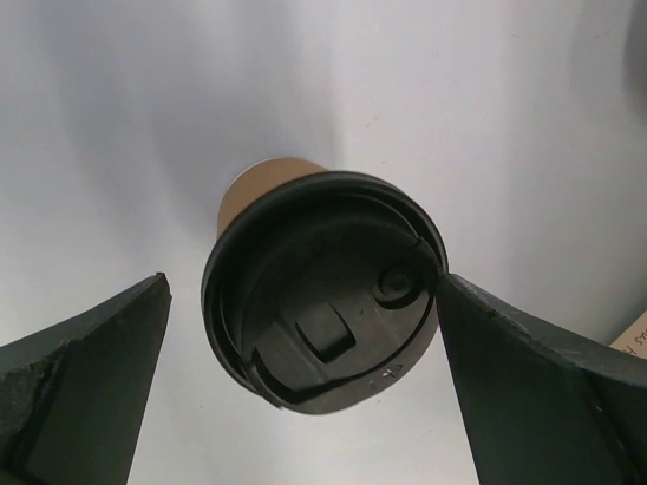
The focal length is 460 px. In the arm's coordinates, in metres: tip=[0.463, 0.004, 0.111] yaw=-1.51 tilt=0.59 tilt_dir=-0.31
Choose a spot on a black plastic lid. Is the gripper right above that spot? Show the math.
Black plastic lid: pixel (321, 274)
Spot straight below the gripper: (300, 284)
Gap right in the picture ≈ 0.004 m
Gap up in the picture ≈ 0.007 m
Picture right, in the arm's axes = (cos(yaw), sin(yaw)) = (cos(-1.51), sin(-1.51)) = (0.061, -0.998)
Picture up, in the arm's axes = (-sin(yaw), cos(yaw)) = (0.998, 0.061)
Move = gap right * picture right + gap up * picture up = 0.004 * (0.061, -0.998) + 0.007 * (0.998, 0.061) = (0.007, -0.004) m
Target = tip + move = (0.463, 0.004) + (0.007, -0.004) = (0.470, 0.000) m
Distance to move = sqrt(0.007^2 + (-0.004)^2) = 0.008 m
Lined up (within 0.02 m)? 0.008 < 0.02, so yes
